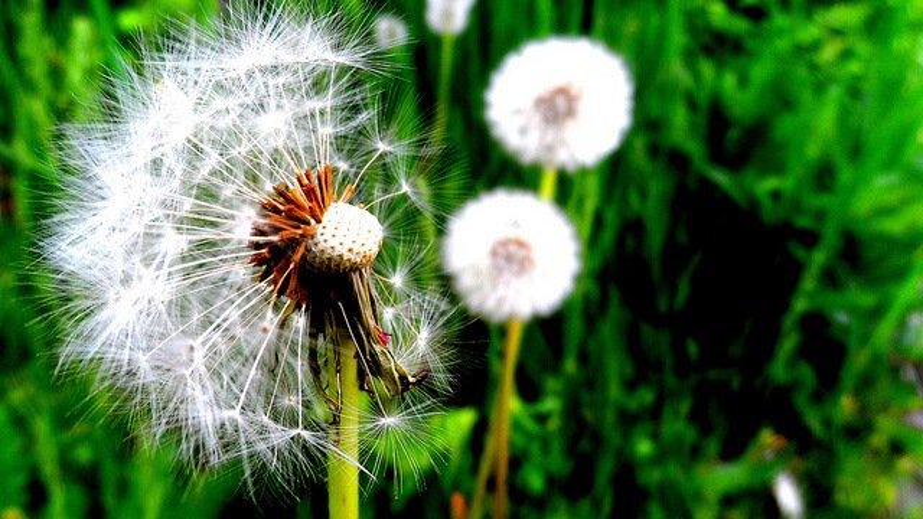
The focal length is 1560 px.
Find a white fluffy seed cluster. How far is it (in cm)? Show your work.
Position in the image: (202, 238)
Endpoints: (232, 5), (250, 480)
Span in the image = sqrt((250 - 232)^2 + (480 - 5)^2) = 475 px
Physical span: about 4.5 cm
Depth = focal length * physical span / span in the image = 1560 * 4.5 / 475 = 14.8 cm
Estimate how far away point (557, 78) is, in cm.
20.9
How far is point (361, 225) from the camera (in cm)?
13.1
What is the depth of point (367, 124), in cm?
16.1
